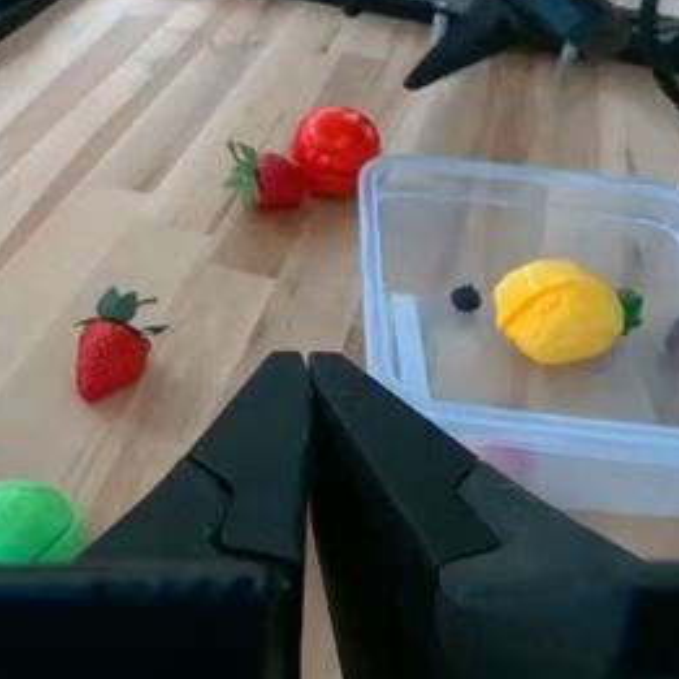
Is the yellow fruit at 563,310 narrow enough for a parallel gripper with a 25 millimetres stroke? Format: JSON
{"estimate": false}
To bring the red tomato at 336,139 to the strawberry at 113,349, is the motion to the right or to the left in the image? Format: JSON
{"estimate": "left"}
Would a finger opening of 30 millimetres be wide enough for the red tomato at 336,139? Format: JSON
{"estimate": false}
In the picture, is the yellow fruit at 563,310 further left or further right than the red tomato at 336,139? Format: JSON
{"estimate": "right"}
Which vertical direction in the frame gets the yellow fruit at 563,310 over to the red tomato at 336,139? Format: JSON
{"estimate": "up"}
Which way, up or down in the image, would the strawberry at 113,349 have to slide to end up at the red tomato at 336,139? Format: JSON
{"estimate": "up"}
